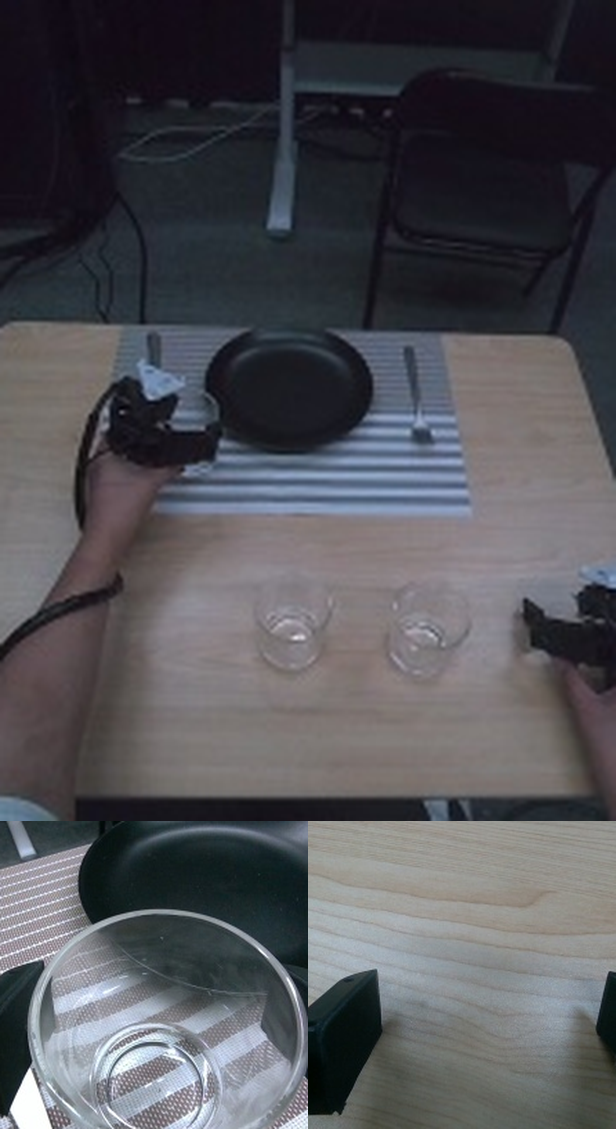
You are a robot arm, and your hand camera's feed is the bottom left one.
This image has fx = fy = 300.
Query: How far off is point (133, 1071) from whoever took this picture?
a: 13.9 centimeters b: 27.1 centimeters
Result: a
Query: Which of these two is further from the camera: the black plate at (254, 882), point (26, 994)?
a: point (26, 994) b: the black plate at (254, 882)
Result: b
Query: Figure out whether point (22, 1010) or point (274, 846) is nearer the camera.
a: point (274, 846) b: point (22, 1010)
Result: b
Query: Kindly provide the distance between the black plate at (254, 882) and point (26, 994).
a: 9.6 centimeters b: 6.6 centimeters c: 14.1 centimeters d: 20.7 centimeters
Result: d
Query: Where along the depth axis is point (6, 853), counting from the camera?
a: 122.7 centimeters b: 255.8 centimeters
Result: a
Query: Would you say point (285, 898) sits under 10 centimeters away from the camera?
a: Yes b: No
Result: b
